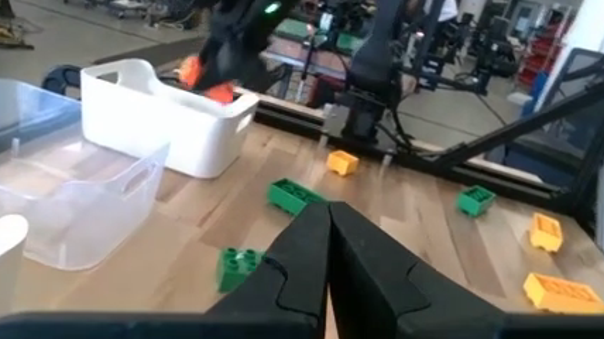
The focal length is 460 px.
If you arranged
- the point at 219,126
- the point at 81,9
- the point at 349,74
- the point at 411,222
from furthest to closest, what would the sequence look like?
1. the point at 81,9
2. the point at 349,74
3. the point at 411,222
4. the point at 219,126

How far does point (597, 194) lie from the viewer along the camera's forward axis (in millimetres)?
692

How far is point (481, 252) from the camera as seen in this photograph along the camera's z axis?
1.777ft

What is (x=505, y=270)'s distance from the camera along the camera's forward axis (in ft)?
1.697

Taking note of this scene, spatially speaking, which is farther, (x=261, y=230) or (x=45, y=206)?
(x=261, y=230)

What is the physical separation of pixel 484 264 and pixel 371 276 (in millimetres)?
491

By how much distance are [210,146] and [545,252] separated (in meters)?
0.436

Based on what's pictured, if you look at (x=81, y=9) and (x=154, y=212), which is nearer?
(x=154, y=212)

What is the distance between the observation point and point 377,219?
0.550 metres

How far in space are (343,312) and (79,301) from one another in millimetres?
290

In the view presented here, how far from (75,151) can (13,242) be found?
29.8 cm

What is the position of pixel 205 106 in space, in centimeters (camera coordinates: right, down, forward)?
(-13.5, -8.8, 63.2)

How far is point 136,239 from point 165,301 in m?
0.080

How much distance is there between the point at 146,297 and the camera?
13.39 inches

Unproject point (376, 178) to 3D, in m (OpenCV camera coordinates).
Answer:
(0.106, 0.012, 0.665)

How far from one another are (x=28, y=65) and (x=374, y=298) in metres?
3.687

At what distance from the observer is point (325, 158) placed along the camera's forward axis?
2.245ft

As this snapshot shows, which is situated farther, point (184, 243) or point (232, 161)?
point (232, 161)

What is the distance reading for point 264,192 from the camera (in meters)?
0.540

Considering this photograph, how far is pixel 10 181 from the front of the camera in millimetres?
419

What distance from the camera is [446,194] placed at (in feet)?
2.245

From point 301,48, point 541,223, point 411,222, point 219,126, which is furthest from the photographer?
point 301,48

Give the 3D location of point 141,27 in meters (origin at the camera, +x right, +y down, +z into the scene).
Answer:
(-1.792, -1.586, 4.982)
